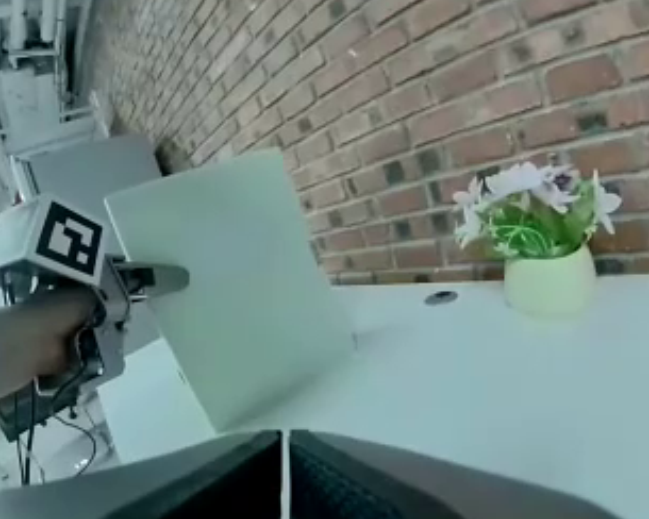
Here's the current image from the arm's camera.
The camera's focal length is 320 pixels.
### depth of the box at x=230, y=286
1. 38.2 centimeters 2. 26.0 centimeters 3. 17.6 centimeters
1

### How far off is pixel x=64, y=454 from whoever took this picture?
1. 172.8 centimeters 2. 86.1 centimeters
1

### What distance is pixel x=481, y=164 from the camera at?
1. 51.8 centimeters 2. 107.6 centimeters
1

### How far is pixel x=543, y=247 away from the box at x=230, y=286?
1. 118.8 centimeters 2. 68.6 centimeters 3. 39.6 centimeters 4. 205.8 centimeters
3

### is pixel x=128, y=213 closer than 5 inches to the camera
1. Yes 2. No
2

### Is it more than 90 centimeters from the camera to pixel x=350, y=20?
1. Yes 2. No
2

